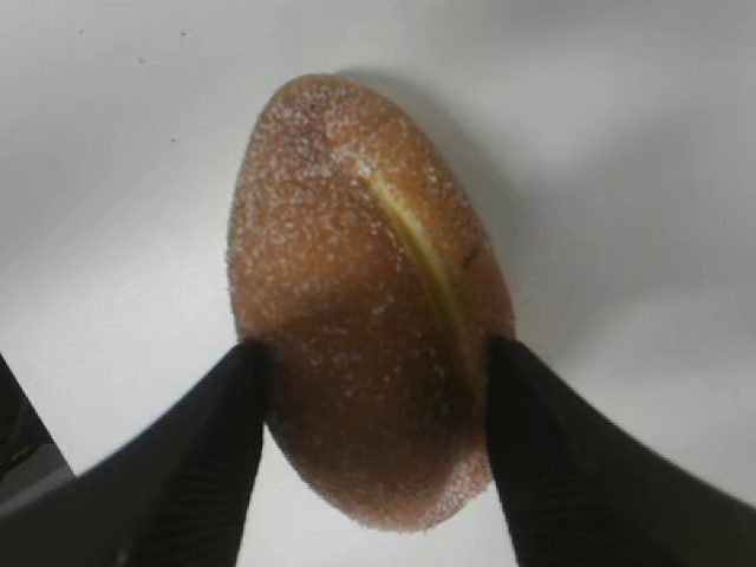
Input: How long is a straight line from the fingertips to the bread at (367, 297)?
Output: 0.8 in
